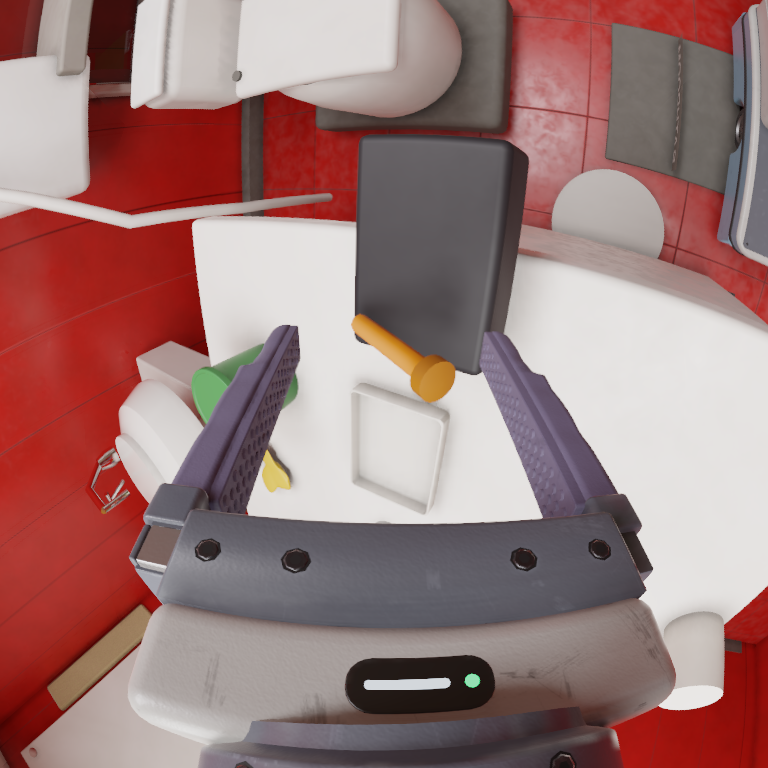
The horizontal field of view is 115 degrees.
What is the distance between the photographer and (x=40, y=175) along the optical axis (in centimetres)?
52.3

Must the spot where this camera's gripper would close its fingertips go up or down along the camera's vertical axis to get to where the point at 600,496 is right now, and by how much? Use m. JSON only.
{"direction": "down", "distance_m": 0.044}

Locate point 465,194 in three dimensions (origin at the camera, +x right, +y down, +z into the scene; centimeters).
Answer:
(5.5, -12.8, 23.3)

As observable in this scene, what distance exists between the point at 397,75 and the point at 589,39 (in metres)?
0.634

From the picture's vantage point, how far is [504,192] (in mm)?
222

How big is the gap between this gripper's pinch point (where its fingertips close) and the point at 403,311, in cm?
13.9

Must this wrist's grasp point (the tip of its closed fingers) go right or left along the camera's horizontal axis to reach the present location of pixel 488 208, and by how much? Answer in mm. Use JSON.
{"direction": "right", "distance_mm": 66}

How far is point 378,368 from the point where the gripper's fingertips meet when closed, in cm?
27.5

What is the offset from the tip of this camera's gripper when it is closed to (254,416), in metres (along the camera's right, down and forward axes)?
(-0.040, 0.027, -0.063)

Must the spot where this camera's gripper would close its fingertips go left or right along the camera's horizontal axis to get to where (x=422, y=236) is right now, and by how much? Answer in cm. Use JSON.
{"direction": "right", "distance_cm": 2.5}

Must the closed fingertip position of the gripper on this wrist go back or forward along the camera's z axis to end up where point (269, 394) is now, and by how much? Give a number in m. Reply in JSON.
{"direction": "back", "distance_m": 0.048}

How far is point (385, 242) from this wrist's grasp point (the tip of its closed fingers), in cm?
14.5

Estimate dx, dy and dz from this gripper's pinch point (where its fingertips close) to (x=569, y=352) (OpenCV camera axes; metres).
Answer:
(0.166, -0.011, 0.154)

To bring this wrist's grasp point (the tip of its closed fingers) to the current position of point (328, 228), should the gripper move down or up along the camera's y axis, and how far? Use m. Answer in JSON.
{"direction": "up", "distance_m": 0.153}

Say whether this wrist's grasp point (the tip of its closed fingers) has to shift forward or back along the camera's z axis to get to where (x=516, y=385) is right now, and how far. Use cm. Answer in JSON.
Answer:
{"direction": "back", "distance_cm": 4.3}

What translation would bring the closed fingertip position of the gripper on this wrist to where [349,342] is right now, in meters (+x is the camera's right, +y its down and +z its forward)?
(-0.044, -0.031, 0.279)

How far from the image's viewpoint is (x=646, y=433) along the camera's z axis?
1.015 ft

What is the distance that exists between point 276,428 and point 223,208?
56.4 cm

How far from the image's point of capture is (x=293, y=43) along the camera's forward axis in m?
0.570

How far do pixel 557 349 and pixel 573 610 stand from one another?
12.40 inches
